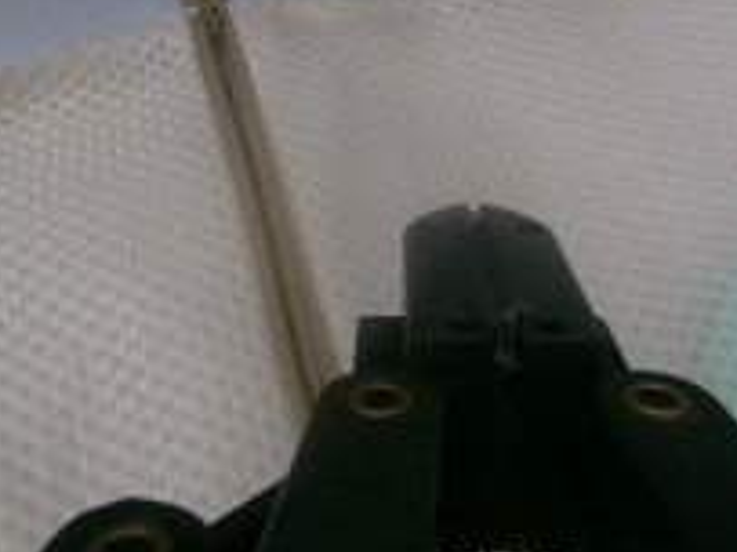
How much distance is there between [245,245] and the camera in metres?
0.160

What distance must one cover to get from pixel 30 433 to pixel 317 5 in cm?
11.5

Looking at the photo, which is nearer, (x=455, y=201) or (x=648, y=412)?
(x=648, y=412)

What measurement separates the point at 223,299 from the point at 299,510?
0.330 ft

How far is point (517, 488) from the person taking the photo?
0.078 m

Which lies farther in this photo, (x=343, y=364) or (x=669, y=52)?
(x=669, y=52)

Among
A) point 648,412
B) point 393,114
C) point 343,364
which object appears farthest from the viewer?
point 393,114

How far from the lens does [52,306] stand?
15.3 cm

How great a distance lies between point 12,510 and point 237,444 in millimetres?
39

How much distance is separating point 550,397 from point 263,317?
0.087 m

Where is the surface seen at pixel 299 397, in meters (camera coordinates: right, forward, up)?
(-0.013, 0.147, -0.022)

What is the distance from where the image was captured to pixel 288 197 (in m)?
0.165

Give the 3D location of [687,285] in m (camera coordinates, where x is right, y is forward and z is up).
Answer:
(0.066, 0.161, -0.002)

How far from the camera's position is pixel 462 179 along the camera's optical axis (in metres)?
0.172

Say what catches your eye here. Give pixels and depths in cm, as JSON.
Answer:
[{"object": "zipper", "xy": [259, 219], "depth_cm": 16.2}]

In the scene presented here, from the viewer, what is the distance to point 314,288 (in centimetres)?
15.7

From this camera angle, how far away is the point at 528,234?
9.5 centimetres

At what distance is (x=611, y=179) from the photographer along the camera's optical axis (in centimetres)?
17.3
